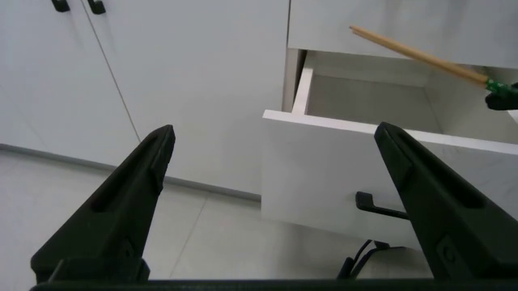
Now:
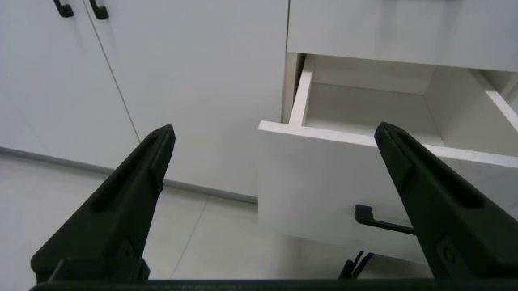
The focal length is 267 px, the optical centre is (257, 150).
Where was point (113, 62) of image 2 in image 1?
[111, 58]
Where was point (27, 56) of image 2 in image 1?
[22, 53]
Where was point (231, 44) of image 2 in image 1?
[231, 40]
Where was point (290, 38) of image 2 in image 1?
[290, 35]
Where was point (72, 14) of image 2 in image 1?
[68, 9]
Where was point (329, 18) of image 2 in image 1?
[330, 13]
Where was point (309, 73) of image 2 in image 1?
[310, 70]
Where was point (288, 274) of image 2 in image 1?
[289, 269]
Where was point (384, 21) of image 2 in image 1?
[386, 15]
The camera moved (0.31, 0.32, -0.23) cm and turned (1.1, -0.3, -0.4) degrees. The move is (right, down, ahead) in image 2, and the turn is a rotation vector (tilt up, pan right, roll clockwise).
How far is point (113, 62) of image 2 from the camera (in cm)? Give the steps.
In image 1: (111, 58)
Lens distortion: small
Corrected for the turn = (111, 58) rotated by (-1.1, 0.3, 0.4) degrees = (114, 63)
Shift in x = 114 - 113 = 1 px, too small to triangulate
Estimated depth: about 56.3 cm
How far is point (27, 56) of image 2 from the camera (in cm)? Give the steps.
In image 1: (22, 53)
Lens distortion: small
Corrected for the turn = (22, 53) rotated by (-1.1, 0.3, 0.4) degrees = (27, 58)
Shift in y = 58 - 56 = 2 px, too small to triangulate
Estimated depth: about 60.9 cm
